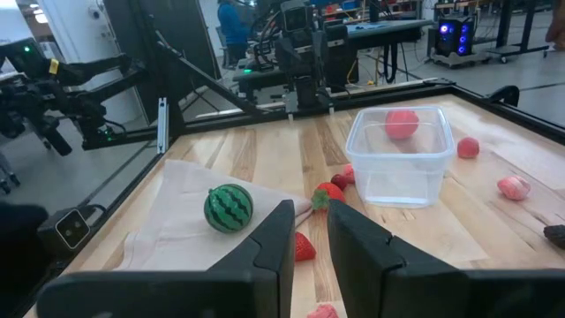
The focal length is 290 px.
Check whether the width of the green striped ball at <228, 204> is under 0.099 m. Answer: yes
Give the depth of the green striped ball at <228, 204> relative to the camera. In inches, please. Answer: around 13.8 in
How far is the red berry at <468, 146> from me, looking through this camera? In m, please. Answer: around 0.448 m
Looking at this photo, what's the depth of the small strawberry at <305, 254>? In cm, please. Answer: around 31.2 cm
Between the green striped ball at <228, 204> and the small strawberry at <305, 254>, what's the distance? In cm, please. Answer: around 11.0 cm
